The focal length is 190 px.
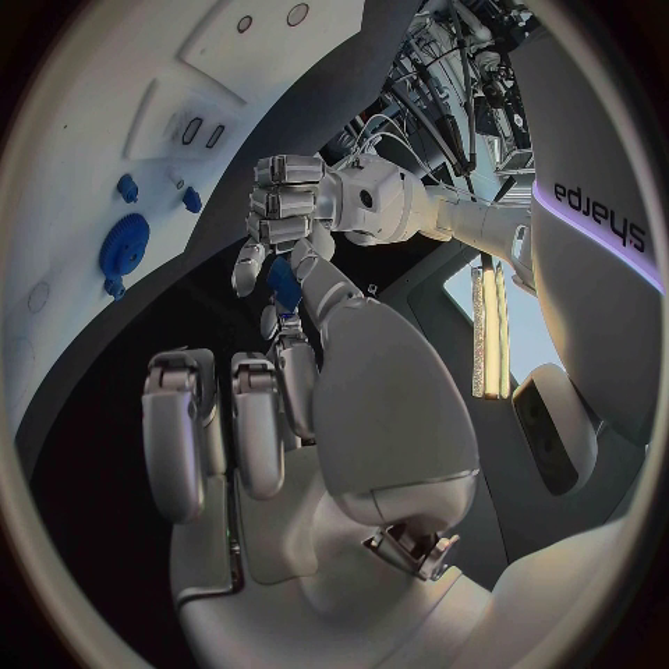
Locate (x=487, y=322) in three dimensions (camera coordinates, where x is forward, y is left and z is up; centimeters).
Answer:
(47.3, -50.7, 3.2)

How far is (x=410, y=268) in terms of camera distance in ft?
9.497

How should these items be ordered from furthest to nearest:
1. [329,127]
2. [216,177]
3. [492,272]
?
[492,272] > [329,127] > [216,177]

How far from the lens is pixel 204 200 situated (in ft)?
0.717

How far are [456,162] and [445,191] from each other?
25.9 cm

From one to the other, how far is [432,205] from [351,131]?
146.3 cm

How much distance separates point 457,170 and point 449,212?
0.937 feet

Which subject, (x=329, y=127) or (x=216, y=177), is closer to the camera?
(x=216, y=177)

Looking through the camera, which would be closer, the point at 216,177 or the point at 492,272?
the point at 216,177

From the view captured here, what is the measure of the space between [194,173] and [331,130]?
0.426 m

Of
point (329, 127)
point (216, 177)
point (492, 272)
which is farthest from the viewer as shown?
point (492, 272)

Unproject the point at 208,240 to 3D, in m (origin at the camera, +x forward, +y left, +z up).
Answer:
(0.353, 0.271, 0.171)

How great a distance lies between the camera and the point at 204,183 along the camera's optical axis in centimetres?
18.8

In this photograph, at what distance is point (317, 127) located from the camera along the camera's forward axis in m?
0.330

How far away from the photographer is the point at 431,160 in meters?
0.949

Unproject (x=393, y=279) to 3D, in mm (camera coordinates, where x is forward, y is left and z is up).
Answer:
(3048, -1112, 762)

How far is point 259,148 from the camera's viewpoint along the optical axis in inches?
9.39

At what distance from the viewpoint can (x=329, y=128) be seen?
389 mm

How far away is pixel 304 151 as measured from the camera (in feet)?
1.335

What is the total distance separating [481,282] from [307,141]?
63.9 centimetres

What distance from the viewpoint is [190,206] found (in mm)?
175

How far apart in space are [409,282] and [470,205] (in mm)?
2623
